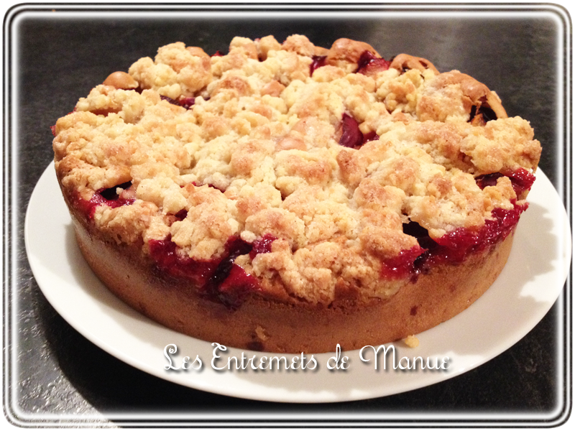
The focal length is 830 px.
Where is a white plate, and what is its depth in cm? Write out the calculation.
Location: (322, 383)
Edge pixels: (46, 297), (542, 314)
Span in pixels = sqrt((542 - 46)**2 + (314 - 297)**2) = 496 px
Physical span ~ 26.5 cm
Depth = focal length * physical span / span in pixels = 830 * 26.5 / 496 = 44.3 cm
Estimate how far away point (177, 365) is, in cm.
41.6
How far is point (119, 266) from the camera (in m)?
0.444
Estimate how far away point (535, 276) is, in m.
0.474
